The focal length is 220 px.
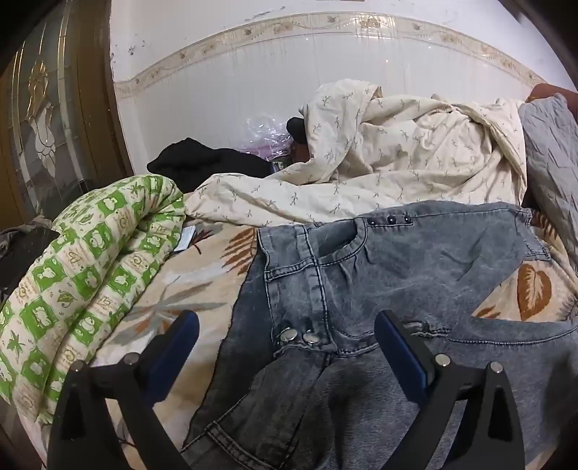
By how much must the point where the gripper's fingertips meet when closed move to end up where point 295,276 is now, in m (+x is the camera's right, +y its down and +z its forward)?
(0.012, -0.002, 0.126)

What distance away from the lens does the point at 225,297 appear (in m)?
0.266

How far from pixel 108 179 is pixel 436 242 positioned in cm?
117.7

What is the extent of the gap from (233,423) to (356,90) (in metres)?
0.537

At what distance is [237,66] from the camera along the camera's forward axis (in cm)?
58.3

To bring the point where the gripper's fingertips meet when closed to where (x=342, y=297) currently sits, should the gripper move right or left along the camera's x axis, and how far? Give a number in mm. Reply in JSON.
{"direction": "right", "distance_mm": 62}

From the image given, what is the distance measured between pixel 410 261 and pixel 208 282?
0.276m

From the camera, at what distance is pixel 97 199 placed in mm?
236

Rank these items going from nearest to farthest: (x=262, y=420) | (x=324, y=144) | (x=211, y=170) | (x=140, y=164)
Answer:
(x=262, y=420) → (x=324, y=144) → (x=211, y=170) → (x=140, y=164)

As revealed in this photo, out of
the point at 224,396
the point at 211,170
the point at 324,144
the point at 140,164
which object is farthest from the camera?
the point at 140,164

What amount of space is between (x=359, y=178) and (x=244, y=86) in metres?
0.572

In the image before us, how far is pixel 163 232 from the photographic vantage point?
1.113 ft

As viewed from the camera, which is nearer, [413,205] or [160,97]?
[413,205]

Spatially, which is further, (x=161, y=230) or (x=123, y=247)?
(x=161, y=230)

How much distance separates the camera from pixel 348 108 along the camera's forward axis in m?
0.357

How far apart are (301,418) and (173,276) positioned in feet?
0.887

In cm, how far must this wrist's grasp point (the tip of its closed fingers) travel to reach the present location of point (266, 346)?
9.7

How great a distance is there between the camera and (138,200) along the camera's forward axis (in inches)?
10.78

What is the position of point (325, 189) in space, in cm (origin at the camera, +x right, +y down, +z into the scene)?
(7.4, -10.7, 39.8)

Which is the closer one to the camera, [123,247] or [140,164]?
[123,247]

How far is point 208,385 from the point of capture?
0.169 m

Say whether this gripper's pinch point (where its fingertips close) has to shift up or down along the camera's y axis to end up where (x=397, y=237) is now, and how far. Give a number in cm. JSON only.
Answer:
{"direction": "up", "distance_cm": 4.9}

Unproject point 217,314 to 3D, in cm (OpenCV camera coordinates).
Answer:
(-8.0, 7.9, 24.4)

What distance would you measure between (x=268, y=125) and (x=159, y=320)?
0.604m

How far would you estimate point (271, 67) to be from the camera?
572 millimetres

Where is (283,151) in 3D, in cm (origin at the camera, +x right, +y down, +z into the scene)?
(-0.5, -23.9, 51.7)

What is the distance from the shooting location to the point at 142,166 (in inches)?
34.91
